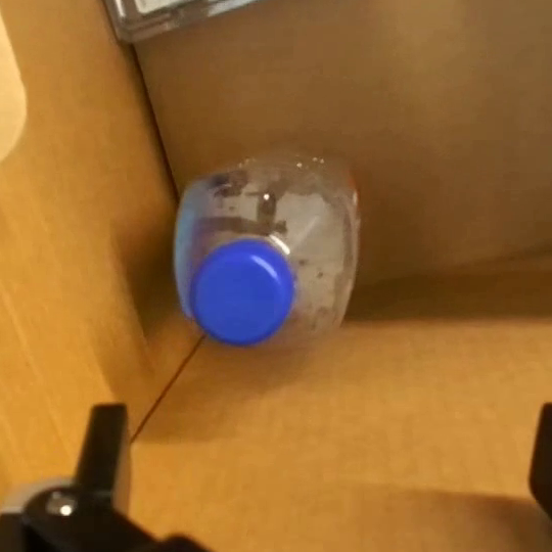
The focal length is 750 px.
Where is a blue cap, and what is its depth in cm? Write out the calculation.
Pixel: (244, 290)
Edge pixels: (242, 239), (242, 345)
Size in the image = 345 − 239 = 106 px
Actual size ≈ 3.1 cm
Distance = focal length × actual size / size in the image = 750 × 3.1 / 106 = 21.9 cm
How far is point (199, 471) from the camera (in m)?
0.229
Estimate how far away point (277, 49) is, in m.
0.354
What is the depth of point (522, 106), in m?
0.342
